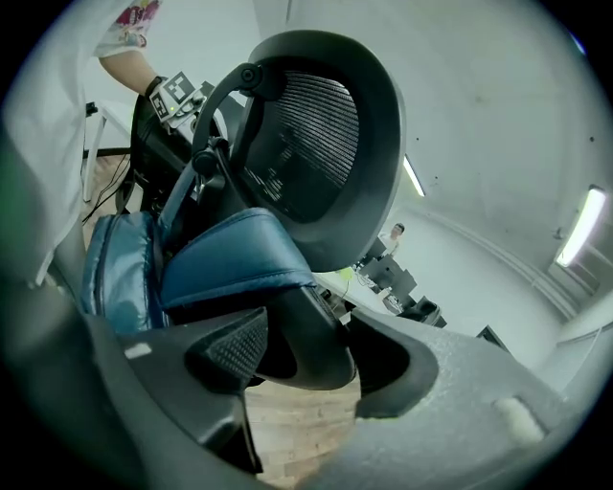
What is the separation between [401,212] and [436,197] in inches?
41.67

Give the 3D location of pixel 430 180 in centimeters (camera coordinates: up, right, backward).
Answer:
(141.9, 289.0, -263.4)

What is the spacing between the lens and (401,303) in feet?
6.382

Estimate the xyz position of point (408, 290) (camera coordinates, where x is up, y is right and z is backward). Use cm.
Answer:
(-63.6, 129.6, -157.7)

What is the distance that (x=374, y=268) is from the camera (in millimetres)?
1587

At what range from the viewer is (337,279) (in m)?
0.951

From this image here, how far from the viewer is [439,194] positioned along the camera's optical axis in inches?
106.70

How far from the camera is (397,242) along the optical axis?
2.391 metres

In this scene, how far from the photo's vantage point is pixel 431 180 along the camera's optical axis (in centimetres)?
260.2

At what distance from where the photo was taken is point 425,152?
7.039 ft

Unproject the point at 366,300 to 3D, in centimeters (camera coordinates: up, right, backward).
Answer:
(-47.8, 47.7, -107.1)

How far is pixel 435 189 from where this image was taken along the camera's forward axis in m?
2.720

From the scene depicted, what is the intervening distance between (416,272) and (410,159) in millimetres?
2578

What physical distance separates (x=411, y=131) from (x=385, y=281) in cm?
282.6

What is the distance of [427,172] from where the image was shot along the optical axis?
2532 mm

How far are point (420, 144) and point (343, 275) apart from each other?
10.216 feet
